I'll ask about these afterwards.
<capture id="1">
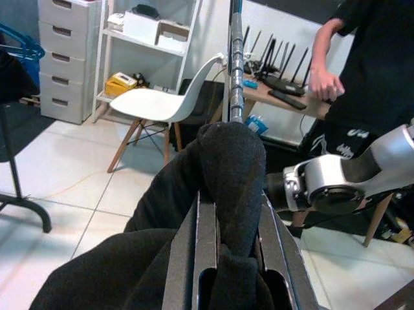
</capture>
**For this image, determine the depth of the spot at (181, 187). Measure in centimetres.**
12.7 centimeters

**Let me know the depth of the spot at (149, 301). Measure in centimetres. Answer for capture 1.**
6.9 centimeters

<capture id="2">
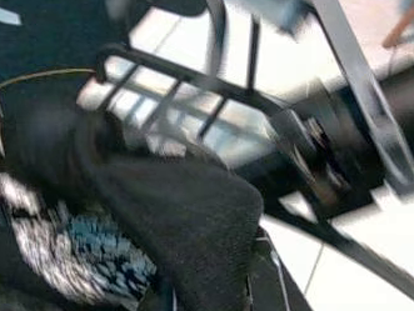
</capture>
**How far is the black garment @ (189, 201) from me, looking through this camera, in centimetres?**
8.9 centimeters

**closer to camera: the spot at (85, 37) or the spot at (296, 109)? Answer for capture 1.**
the spot at (296, 109)

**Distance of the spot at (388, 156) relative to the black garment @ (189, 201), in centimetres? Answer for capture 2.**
15.5 centimeters

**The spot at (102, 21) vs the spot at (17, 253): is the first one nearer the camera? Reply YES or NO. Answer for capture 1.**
NO

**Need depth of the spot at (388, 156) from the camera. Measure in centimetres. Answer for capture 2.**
22.1 centimeters

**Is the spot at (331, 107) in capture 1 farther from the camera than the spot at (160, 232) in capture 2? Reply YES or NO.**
YES

